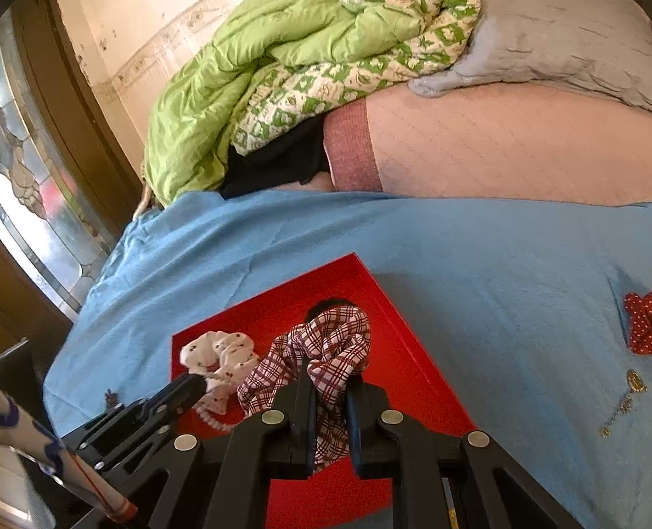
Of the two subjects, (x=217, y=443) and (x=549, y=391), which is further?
(x=549, y=391)

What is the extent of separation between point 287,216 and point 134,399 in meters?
0.370

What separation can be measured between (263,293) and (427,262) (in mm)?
192

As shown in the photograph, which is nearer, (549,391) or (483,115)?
(549,391)

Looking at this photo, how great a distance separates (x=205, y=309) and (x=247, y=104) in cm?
44.0

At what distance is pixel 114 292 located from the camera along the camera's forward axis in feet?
1.476

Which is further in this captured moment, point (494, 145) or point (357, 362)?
point (494, 145)

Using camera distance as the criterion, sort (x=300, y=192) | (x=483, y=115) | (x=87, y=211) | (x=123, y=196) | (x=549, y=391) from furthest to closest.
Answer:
(x=123, y=196) > (x=87, y=211) > (x=300, y=192) > (x=483, y=115) > (x=549, y=391)

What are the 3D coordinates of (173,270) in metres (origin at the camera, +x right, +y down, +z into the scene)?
(-0.261, 0.005, 0.435)

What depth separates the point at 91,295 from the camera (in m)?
0.493

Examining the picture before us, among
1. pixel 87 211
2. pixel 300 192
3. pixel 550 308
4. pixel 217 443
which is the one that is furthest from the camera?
pixel 87 211

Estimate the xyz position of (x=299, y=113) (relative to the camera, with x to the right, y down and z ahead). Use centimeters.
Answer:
(-4.7, -27.1, 45.3)

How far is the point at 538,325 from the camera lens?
0.215 m

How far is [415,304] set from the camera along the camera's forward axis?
28.2 cm

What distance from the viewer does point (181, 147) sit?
502 mm

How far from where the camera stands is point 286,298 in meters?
0.317

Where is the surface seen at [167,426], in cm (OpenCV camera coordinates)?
(-9.4, 9.3, 12.7)

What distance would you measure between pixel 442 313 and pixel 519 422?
133 millimetres

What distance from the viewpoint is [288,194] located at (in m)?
0.496

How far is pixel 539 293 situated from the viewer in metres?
0.239

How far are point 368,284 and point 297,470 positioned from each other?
0.252m

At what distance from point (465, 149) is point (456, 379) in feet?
1.142

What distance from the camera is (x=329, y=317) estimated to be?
0.383ft
